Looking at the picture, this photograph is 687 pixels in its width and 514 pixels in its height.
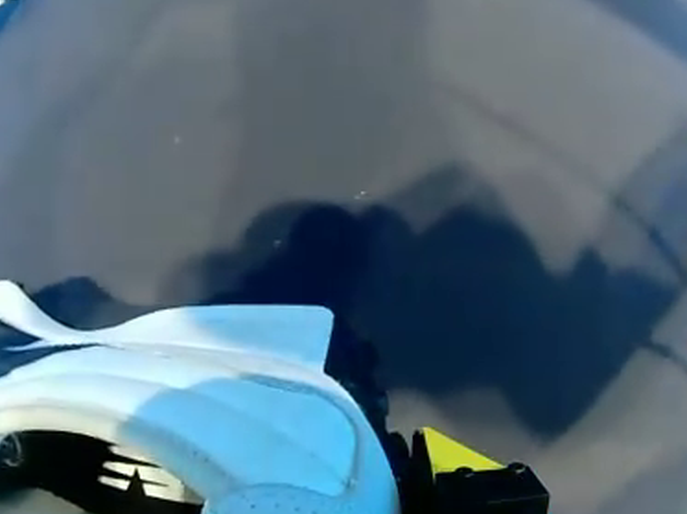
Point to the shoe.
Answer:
(172, 385)

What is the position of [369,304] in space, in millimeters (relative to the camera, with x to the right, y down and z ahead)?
(14, 26, 208)

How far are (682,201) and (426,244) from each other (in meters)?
0.211

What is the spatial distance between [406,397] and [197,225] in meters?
0.152

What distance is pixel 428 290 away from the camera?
208 millimetres

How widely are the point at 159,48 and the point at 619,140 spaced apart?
0.322m

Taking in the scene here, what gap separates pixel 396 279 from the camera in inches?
8.22

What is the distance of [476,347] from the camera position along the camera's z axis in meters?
0.206

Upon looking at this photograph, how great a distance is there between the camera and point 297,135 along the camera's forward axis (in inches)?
8.41

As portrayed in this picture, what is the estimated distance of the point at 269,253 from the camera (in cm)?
21.0

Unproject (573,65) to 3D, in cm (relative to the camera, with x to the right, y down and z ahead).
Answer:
(15.6, -13.9, 21.4)

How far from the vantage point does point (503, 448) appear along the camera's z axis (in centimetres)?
20.3

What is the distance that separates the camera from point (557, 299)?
0.679 ft

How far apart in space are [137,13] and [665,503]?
58.6 cm

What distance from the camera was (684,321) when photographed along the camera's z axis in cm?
20.4
